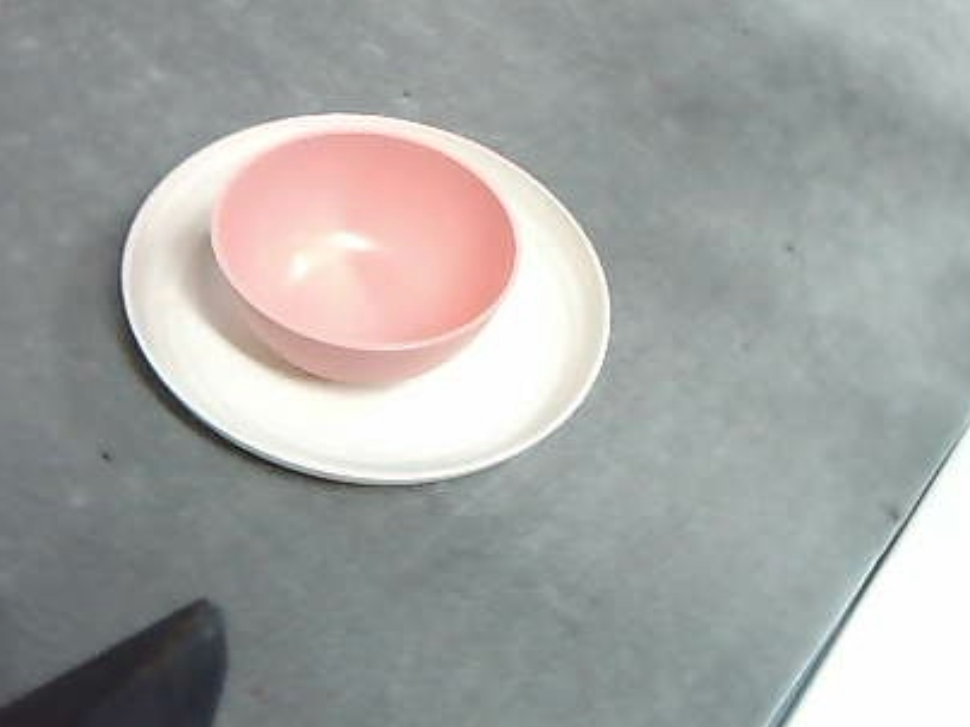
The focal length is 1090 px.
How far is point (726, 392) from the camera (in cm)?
51.5
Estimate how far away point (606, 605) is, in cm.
43.1
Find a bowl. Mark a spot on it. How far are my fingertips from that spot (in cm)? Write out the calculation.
Where the fingertips would meet: pixel (641, 625), depth ~ 12.3 cm
Bowl: pixel (361, 253), depth ~ 48.8 cm
Ahead = object depth - fingertip depth = 48.8 - 12.3 = 36.5 cm
Right of the fingertips ~ -12.2 cm
Down from the fingertips ~ -7.9 cm
Distance = sqrt(ahead**2 + right**2 + down**2) = sqrt(36.5**2 + (-12.2)**2 + (-7.9)**2) = 39.3 cm
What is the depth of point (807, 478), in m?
0.498
